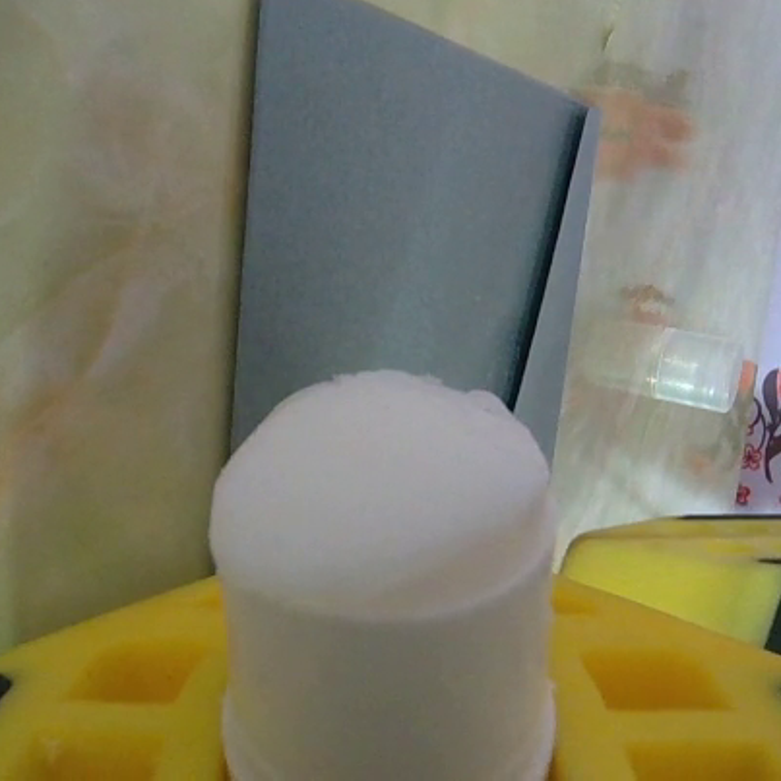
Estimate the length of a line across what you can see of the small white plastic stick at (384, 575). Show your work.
Physical span ≈ 2.3 cm
Edges: (220, 577), (549, 574)
Span in the image = √((549 − 220)² + (577 − 574)²) = 329 px
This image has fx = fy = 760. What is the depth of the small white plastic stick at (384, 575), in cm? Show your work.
Depth = focal length × physical span ÷ span in the image = 760 × 2.3 ÷ 329 = 5.3 cm
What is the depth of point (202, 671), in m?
0.067
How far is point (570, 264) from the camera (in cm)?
17.0
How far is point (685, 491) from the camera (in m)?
0.360
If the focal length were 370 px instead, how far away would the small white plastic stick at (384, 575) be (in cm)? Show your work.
Depth = focal length × physical span ÷ span in the image = 370 × 2.3 ÷ 329 = 2.6 cm
